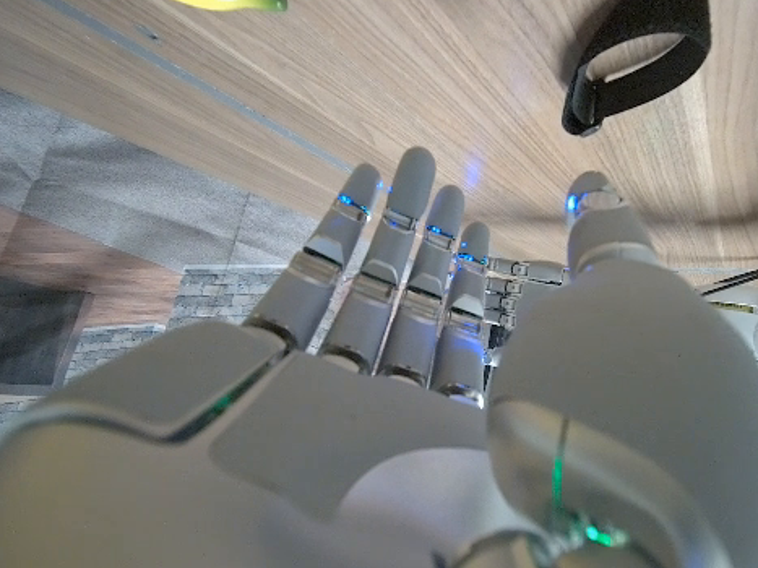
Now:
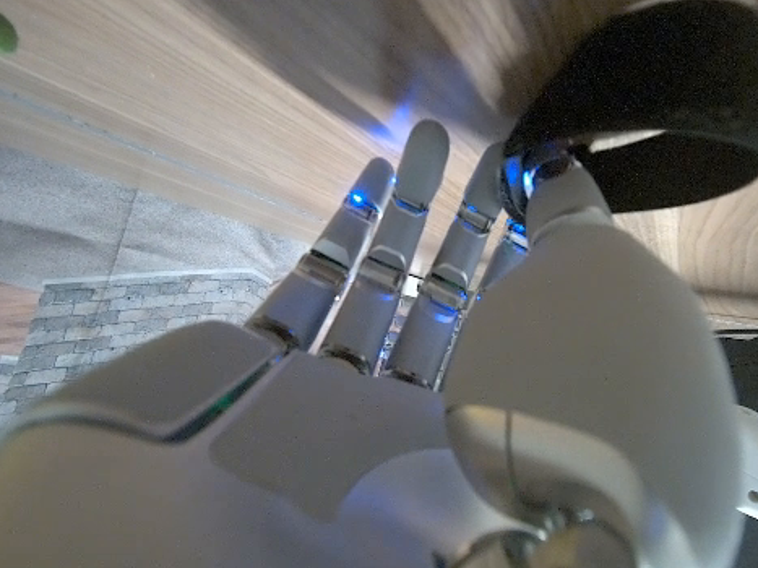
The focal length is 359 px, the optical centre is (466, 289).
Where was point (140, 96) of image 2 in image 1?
[312, 66]
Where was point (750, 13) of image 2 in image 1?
out of view
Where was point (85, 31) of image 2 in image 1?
[305, 9]
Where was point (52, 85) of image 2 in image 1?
[252, 70]
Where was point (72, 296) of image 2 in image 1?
[202, 279]
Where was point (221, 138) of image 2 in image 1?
[354, 100]
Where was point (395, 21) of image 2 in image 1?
out of view
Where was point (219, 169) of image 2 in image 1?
[336, 143]
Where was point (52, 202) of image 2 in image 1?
[193, 204]
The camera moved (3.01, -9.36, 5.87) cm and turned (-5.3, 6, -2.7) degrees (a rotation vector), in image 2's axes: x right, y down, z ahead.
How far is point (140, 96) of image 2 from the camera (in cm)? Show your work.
Match in image 1: (312, 66)
Lens distortion: small, but non-square pixels can throw off triangulation
Depth by eye ≈ 18.0 cm
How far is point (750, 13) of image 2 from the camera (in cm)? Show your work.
Match in image 1: out of view, so can't triangulate
Depth by eye ≈ 7.2 cm
